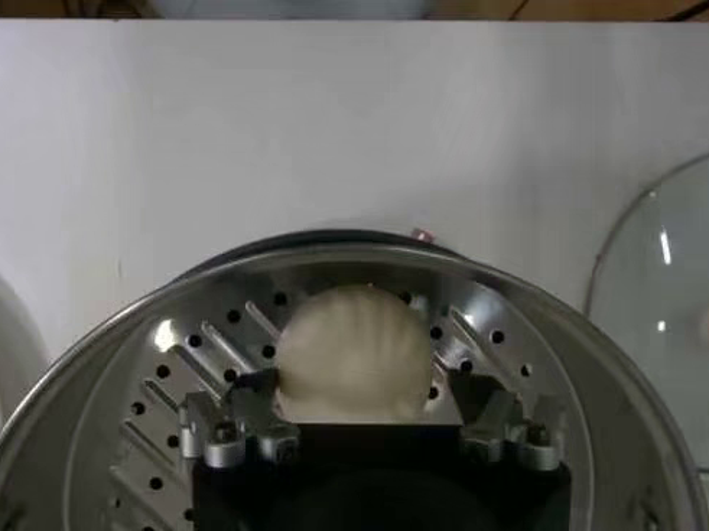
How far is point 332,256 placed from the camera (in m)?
0.171

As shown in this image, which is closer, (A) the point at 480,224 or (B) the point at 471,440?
(B) the point at 471,440

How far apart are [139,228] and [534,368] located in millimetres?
298

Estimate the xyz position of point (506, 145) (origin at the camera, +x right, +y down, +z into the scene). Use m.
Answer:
(0.122, -0.097, 0.383)

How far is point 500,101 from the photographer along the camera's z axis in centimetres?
37.9

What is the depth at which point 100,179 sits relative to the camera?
35.7 cm

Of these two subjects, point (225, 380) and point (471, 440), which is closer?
point (471, 440)

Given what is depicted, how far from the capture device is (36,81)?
34.4 centimetres

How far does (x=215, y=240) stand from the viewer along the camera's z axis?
14.63 inches

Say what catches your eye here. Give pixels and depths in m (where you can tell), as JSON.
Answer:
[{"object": "cream-white baozi", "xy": [353, 347]}, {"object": "perforated tray", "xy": [150, 383], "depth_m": 0.232}]

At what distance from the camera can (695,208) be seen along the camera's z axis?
0.404m

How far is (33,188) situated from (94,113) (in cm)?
7.4

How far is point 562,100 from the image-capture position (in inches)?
15.11

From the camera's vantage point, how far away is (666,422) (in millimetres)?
181

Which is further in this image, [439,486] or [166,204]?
[166,204]

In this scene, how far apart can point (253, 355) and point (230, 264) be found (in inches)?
2.65

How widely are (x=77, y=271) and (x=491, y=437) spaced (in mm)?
340

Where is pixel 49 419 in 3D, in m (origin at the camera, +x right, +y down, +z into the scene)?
(-0.118, 0.060, 0.179)
